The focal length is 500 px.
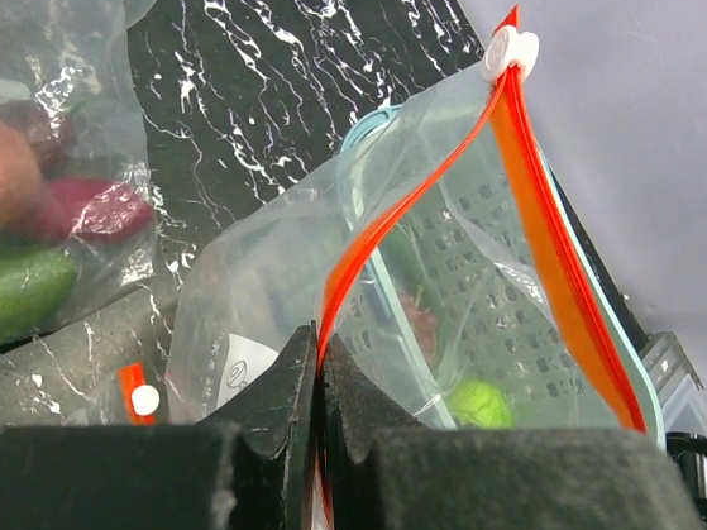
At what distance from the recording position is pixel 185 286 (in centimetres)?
38.1

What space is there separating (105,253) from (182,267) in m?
0.075

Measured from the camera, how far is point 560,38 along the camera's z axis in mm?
686

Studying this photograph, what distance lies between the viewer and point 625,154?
683mm

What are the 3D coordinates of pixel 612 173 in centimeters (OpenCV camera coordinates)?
(35.6, -12.5, 70.1)

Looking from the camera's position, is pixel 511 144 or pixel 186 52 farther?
pixel 186 52

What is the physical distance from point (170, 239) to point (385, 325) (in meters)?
0.268

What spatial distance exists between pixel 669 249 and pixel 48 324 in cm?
73.1

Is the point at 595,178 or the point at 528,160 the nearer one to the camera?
the point at 528,160

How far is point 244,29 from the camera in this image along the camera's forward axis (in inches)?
19.54

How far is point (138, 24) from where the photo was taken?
0.436 m

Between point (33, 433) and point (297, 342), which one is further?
point (297, 342)

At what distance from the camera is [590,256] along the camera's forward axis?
0.703 meters

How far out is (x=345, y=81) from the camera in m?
0.548

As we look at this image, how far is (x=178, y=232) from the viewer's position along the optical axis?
396 mm

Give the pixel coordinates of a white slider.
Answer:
(511, 49)

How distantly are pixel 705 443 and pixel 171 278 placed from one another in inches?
19.05

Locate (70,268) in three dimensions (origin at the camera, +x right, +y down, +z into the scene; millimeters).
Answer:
(-178, 2, 301)
